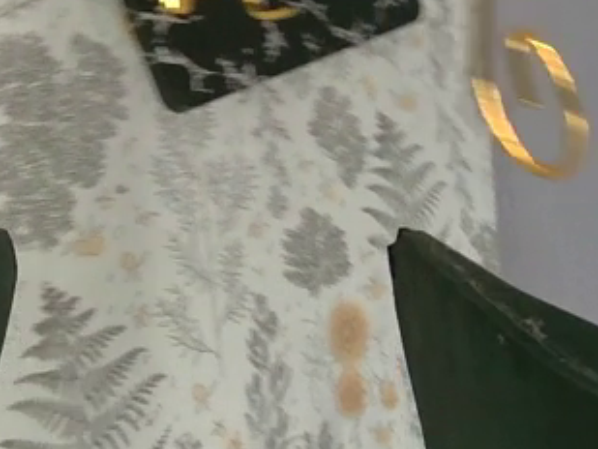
Relative to the spot at [70, 49], the spot at [281, 219] is further back by 92 millimeters.
Checking the spot at [353, 18] against the spot at [167, 80], the farther from the camera turns out to be the spot at [353, 18].
Judging by eye, the spot at [134, 146] is 440 millimeters from the camera.
The distance between the lens and the spot at [244, 277] is 484 millimeters.
The z-distance from the camera to the spot at [149, 372] is 431 millimeters.
